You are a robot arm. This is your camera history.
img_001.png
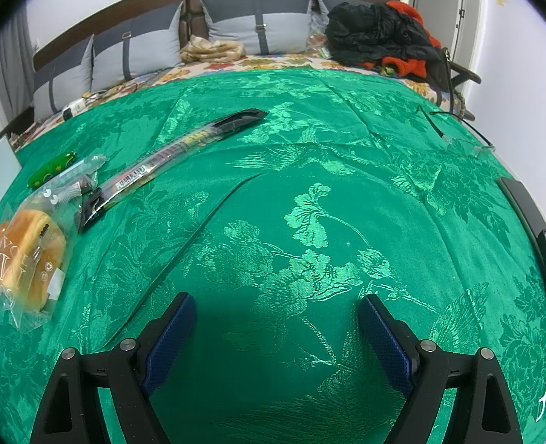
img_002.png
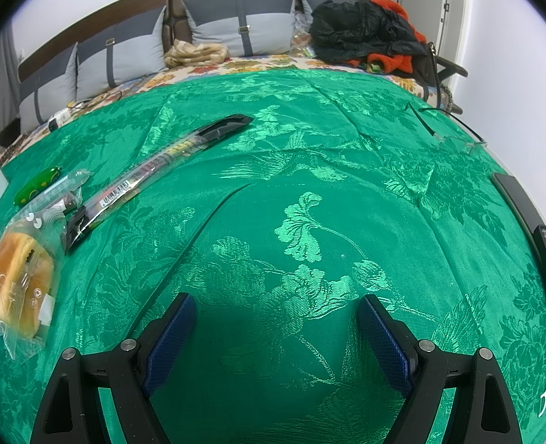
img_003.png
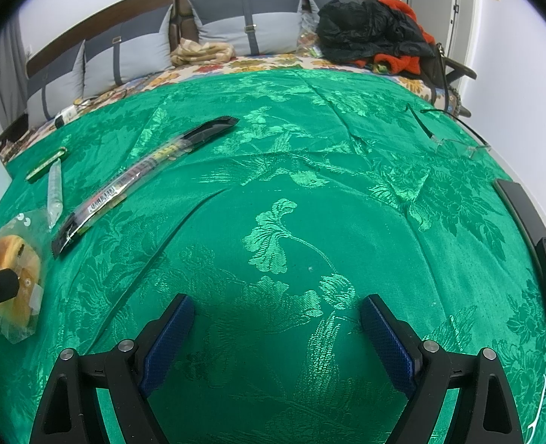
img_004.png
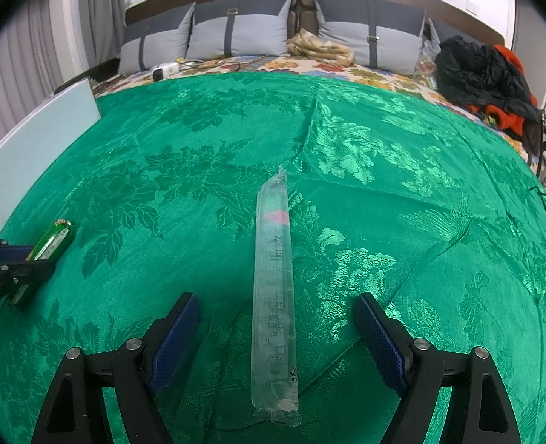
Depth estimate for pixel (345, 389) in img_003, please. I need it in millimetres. 84 mm from the camera.
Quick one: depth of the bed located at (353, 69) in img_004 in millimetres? 796 mm from the camera.
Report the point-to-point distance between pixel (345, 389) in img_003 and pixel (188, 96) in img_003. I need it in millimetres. Straight line: 419 mm.
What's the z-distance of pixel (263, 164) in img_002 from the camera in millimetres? It's roughly 192 mm from the lens.
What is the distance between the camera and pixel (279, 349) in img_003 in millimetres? It's roughly 100 mm from the lens.
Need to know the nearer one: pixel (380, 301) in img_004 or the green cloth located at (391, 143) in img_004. That would be pixel (380, 301) in img_004.
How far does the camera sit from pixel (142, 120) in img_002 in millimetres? Estimated at 290 mm.
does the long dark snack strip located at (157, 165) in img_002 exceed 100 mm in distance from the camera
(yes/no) yes
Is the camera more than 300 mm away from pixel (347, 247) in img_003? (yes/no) no
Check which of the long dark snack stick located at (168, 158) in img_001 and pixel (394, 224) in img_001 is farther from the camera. Looks like the long dark snack stick located at (168, 158) in img_001.
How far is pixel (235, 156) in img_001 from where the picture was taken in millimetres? 201 mm, roughly.
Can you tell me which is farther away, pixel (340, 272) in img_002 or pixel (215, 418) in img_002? Pixel (340, 272) in img_002 is deeper.
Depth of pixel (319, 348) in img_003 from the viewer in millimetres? Roughly 99 mm.
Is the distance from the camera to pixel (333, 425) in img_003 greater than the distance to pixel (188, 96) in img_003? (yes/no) no
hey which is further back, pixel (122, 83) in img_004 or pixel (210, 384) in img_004 I'd go with pixel (122, 83) in img_004.
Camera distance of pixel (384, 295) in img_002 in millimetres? Roughly 116 mm from the viewpoint.
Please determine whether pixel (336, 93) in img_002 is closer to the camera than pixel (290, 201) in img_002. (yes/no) no
